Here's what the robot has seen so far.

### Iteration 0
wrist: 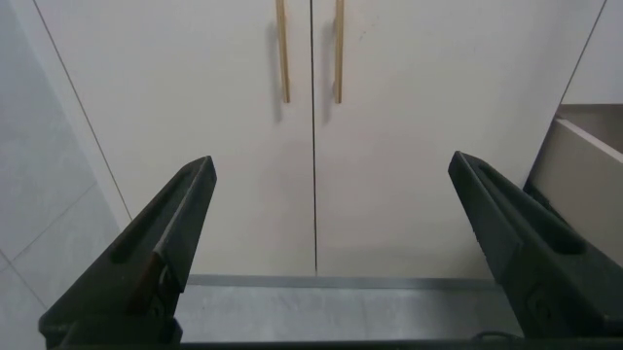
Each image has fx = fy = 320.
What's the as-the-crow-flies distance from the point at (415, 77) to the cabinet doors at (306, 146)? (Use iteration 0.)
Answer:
My estimate is 21.4 centimeters.

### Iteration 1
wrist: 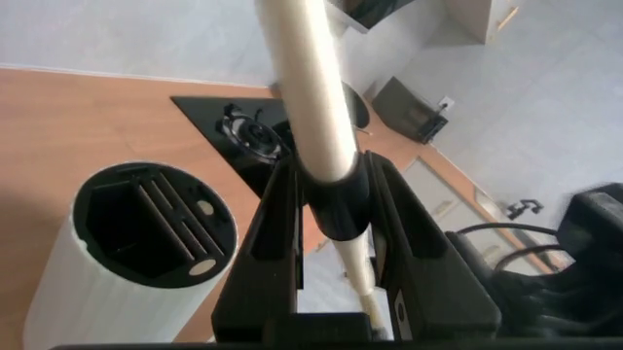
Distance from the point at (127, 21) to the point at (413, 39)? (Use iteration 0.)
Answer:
roughly 42.4 centimeters
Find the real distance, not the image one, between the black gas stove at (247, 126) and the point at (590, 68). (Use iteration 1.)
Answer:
About 168.7 centimeters, straight-line.
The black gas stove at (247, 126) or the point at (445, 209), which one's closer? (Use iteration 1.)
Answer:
It looks like the black gas stove at (247, 126) is nearer.
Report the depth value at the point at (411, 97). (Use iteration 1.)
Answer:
Maybe 159.3 centimeters.
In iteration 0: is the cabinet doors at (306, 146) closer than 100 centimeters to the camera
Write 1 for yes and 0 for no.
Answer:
1
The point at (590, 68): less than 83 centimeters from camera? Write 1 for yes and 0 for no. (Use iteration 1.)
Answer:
0
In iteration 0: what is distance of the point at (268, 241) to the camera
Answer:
Approximately 72.5 centimeters.
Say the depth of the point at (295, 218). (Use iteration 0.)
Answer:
It's roughly 68.1 centimeters from the lens.
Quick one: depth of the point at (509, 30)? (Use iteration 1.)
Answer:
Estimated at 156.2 centimeters.
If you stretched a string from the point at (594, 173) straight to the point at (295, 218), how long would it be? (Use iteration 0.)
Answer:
Around 51.6 centimeters.
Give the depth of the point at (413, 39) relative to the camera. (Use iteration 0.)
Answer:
That's 46.0 centimeters.
